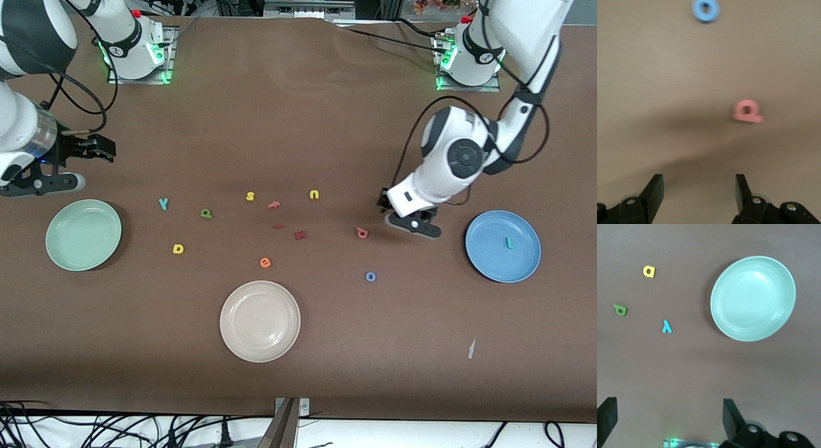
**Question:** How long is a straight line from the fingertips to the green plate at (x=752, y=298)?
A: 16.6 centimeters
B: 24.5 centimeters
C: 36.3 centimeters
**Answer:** C

